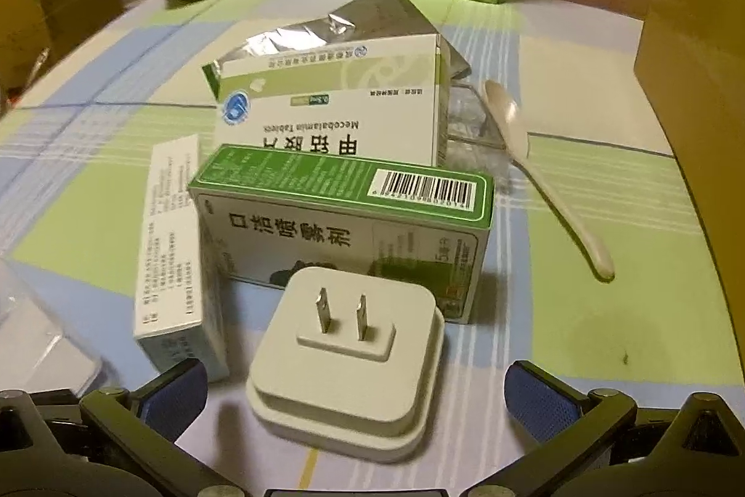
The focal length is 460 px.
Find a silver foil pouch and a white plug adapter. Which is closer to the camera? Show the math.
Silver foil pouch: pixel (357, 17), depth ~ 26.6 cm
White plug adapter: pixel (350, 363), depth ~ 14.6 cm
Depths: 14.6 < 26.6
Answer: white plug adapter
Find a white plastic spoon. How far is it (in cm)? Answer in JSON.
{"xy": [542, 179], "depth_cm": 23.8}
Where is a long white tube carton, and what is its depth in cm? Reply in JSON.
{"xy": [174, 259], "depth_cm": 16.6}
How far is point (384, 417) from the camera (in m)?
0.13
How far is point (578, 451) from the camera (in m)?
0.07
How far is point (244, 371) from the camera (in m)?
0.18
